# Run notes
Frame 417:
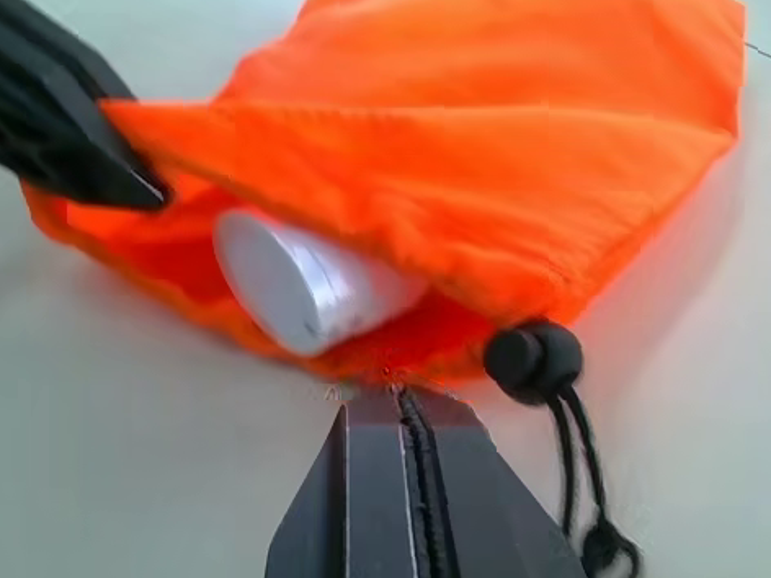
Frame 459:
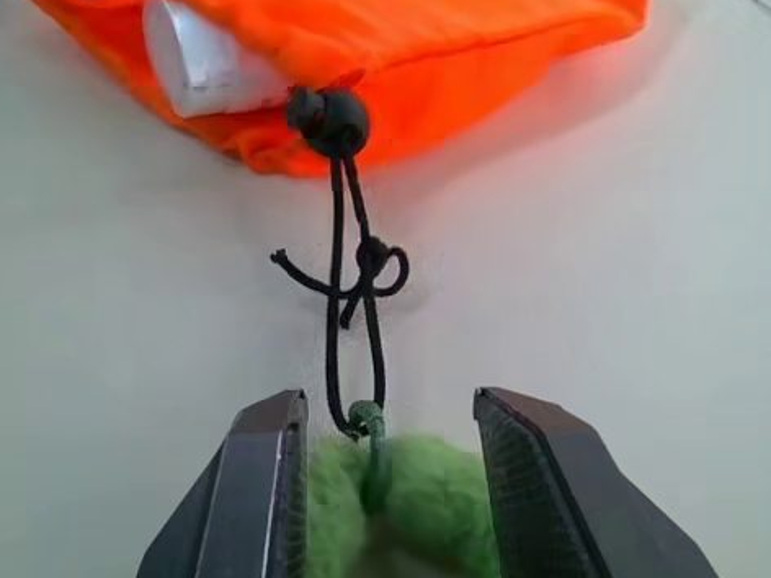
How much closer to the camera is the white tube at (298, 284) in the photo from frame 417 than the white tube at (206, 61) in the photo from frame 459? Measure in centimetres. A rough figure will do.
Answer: 3 centimeters
